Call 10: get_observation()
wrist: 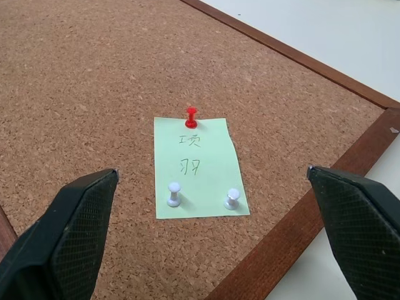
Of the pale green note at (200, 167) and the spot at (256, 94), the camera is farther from the spot at (256, 94).
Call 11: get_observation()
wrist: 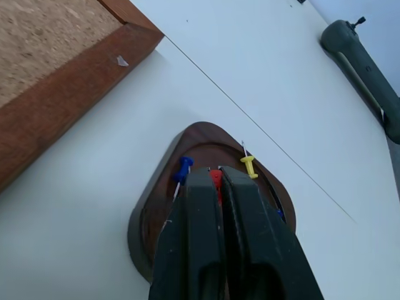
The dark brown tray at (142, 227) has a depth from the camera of 10.9 cm.
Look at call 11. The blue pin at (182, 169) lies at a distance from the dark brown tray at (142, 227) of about 3.7 cm.
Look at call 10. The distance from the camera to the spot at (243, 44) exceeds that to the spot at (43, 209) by 14.2 cm.
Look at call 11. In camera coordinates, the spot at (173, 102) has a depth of 16.3 cm.
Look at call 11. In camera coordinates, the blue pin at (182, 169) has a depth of 13.6 cm.
